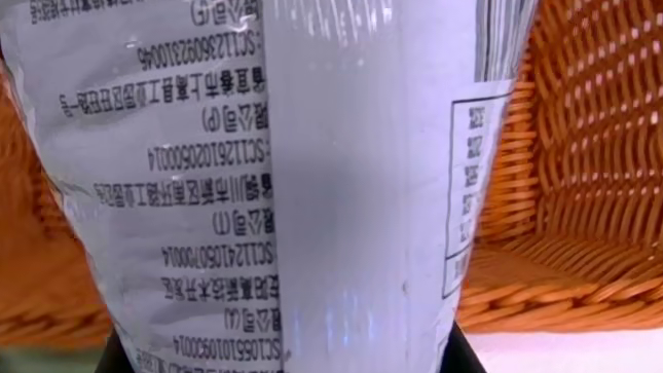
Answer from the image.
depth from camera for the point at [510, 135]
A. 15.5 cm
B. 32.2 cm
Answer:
B.
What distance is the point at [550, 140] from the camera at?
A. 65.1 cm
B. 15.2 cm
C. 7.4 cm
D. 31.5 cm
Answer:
D.
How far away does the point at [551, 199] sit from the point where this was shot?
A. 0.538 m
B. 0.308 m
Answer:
B.
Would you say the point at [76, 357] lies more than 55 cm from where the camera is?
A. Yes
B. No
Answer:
B.
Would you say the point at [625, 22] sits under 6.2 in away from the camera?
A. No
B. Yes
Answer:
A.
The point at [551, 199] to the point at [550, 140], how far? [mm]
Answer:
27 mm
